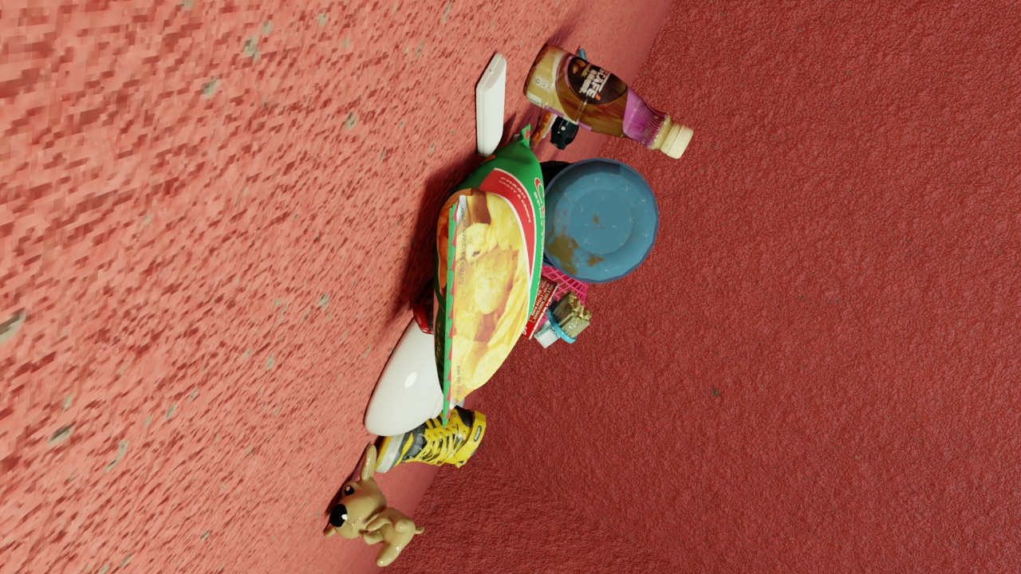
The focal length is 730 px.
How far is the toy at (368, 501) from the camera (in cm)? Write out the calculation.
Opposite edges: (376, 448), (323, 534)
Real size ≈ 12.1 cm
Apparent size = sqrt((376 - 323)^2 + (534 - 448)^2) = 101 px
Distance from the camera = focal length * real size / apparent size = 730 * 12.1 / 101 = 87.5 cm
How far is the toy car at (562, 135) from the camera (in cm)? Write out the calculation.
Opposite edges: (568, 121), (556, 147)
Real size ≈ 4.4 cm
Apparent size = sqrt((568 - 556)^2 + (147 - 121)^2) = 29 px
Distance from the camera = focal length * real size / apparent size = 730 * 4.4 / 29 = 110.8 cm
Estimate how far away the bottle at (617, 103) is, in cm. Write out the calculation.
Opposite edges: (531, 66), (687, 145)
Real size ≈ 17.1 cm
Apparent size = sqrt((687 - 531)^2 + (145 - 66)^2) = 175 px
Distance from the camera = focal length * real size / apparent size = 730 * 17.1 / 175 = 71.3 cm
